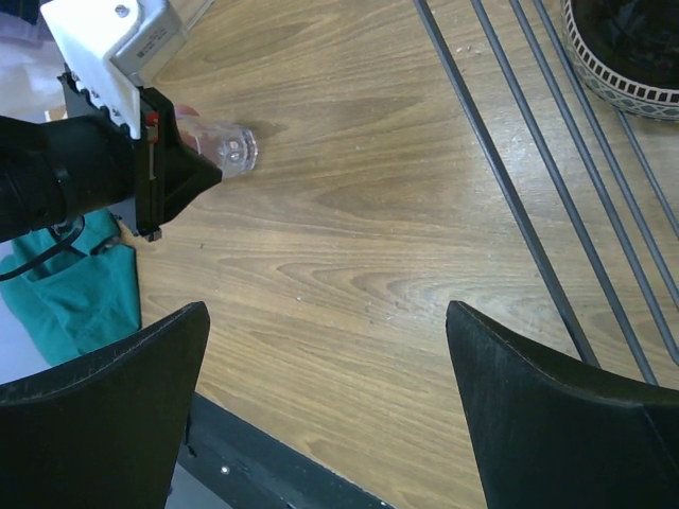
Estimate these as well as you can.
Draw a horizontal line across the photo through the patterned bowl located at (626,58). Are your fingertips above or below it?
below
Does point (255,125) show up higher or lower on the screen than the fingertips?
higher
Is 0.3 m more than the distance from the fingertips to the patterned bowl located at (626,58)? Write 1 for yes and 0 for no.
1
